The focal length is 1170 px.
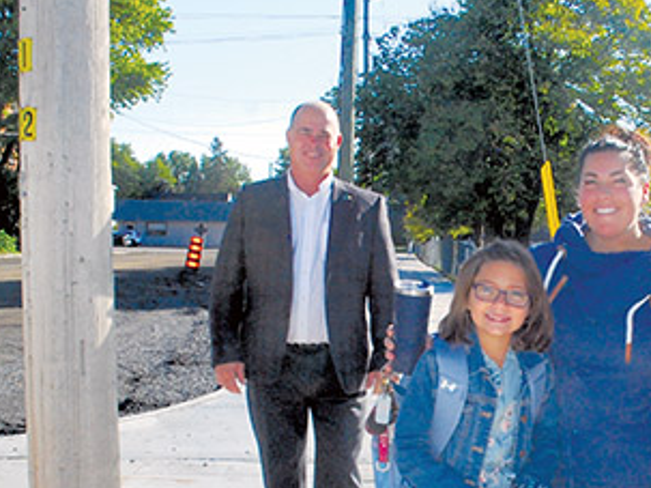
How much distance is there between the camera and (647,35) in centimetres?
3028

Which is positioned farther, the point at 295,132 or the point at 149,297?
the point at 149,297

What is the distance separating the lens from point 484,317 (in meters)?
3.12

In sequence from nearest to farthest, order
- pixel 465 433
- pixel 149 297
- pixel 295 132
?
pixel 465 433, pixel 295 132, pixel 149 297

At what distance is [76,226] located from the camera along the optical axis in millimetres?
4027

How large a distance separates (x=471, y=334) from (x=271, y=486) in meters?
1.75

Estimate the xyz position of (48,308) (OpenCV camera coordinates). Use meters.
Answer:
(-0.90, 0.22, 4.03)

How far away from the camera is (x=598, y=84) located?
96.7 feet

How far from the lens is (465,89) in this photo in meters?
29.7

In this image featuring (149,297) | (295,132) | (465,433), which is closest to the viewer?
(465,433)

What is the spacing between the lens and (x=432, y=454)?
125 inches

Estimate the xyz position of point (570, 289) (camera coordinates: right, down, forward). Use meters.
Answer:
(0.69, 0.12, 3.26)

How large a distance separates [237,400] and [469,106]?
19945mm

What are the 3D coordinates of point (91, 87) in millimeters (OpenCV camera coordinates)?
(-756, -508, 4083)

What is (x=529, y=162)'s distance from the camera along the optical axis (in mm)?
29302

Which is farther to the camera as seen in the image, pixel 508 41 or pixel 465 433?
pixel 508 41

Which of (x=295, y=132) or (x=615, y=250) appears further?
(x=295, y=132)

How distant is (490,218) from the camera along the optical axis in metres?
30.4

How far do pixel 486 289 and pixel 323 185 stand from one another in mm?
1636

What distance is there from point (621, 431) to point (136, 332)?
51.4 feet

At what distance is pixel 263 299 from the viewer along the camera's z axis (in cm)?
464

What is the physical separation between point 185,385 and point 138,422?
2923 mm

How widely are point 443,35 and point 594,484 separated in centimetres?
2764
